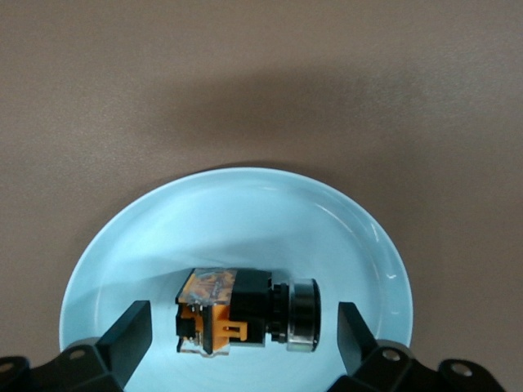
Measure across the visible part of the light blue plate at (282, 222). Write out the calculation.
Physical size ≈ 17.0 cm
Edges: (70, 280), (407, 280)
Size in pixels = 407 - 70 = 337 px
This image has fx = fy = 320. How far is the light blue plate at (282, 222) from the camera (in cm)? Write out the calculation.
Depth = focal length × physical size / size in pixels = 320 × 17.0 / 337 = 16.1 cm
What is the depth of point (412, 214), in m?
0.181
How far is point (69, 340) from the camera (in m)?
0.158
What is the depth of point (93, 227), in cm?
16.4
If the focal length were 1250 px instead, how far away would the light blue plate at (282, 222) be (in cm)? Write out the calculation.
Depth = focal length × physical size / size in pixels = 1250 × 17.0 / 337 = 63.1 cm
